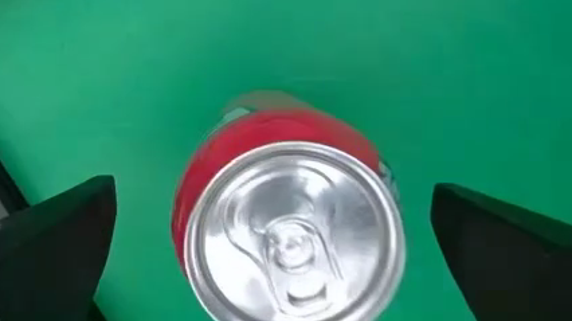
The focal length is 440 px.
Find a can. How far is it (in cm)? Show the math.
Pixel: (289, 233)
Endpoints: (183, 176), (398, 283)
Size in pixels = sqrt((398 - 183)^2 + (283 - 176)^2) = 240 px
Real size ≈ 6.2 cm
Depth = focal length * real size / size in pixels = 440 * 6.2 / 240 = 11.4 cm
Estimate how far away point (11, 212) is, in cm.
22.1
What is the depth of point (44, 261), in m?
0.07
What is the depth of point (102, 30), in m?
0.22
